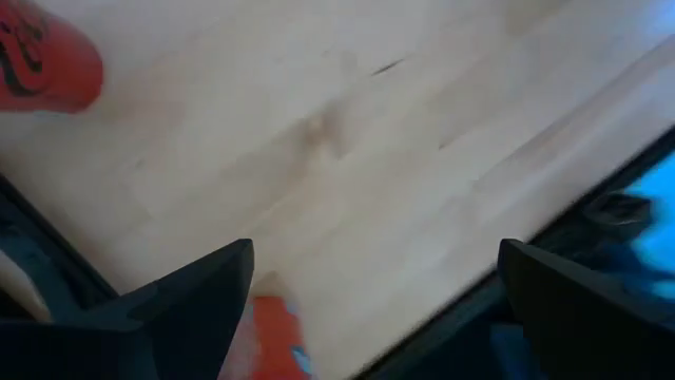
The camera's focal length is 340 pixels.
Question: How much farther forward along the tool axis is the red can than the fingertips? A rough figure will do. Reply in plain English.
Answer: Depth-wise, along the approach, the red can lies in front of the fingers by 0.10 m.

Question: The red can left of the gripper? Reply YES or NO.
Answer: YES

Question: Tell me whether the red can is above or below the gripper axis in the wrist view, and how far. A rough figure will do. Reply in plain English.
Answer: Relative to where the jaws point in the wrist view, the red can is 0.06 m up.

